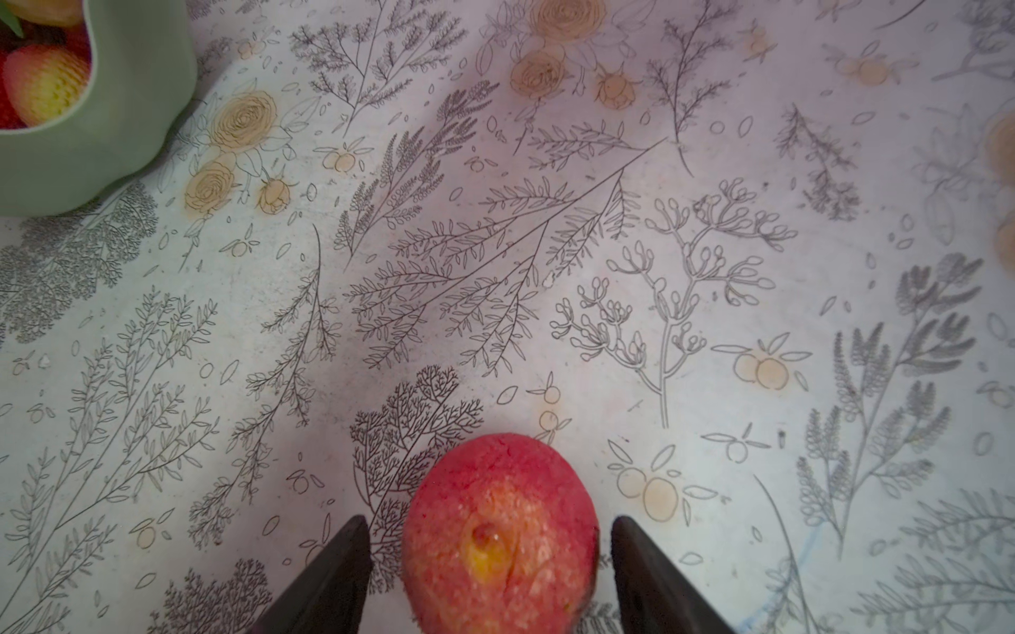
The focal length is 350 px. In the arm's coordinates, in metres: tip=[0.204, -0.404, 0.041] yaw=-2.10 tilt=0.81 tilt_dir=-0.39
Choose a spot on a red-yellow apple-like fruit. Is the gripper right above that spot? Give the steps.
Red-yellow apple-like fruit: at (502, 524)
Going straight down, the gripper lands at: (493, 533)
Offset right in the picture ≈ 0.004 m
Offset up in the picture ≈ 0.005 m
Picture right, in the arm's axes = (cos(yaw), sin(yaw)) = (cos(-2.10), sin(-2.10)) = (-0.505, -0.863)
Picture up, in the arm's axes = (-sin(yaw), cos(yaw)) = (0.863, -0.505)
Move = offset right · picture right + offset up · picture up = 0.004 · (-0.505, -0.863) + 0.005 · (0.863, -0.505) = (0.002, -0.006) m
Goal = tip + move = (0.204, -0.404) + (0.002, -0.006) = (0.206, -0.410) m
Length of the move = √(0.002² + (-0.006)²) = 0.006 m
Lined up (within 0.02 m)? 0.006 < 0.02, so yes
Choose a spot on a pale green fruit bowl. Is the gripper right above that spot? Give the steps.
Pale green fruit bowl: at (125, 141)
Going straight down, the gripper lands at: (493, 533)
Offset right in the picture ≈ -0.167 m
Offset up in the picture ≈ 0.145 m
Picture right, in the arm's axes = (cos(yaw), sin(yaw)) = (cos(-2.10), sin(-2.10)) = (-0.505, -0.863)
Picture up, in the arm's axes = (-sin(yaw), cos(yaw)) = (0.863, -0.505)
Move = offset right · picture right + offset up · picture up = -0.167 · (-0.505, -0.863) + 0.145 · (0.863, -0.505) = (0.209, 0.071) m
Goal = tip + move = (0.204, -0.404) + (0.209, 0.071) = (0.413, -0.333) m
Length of the move = √(0.209² + 0.071²) = 0.221 m
Lined up (within 0.02 m)? 0.221 ≥ 0.02, so no
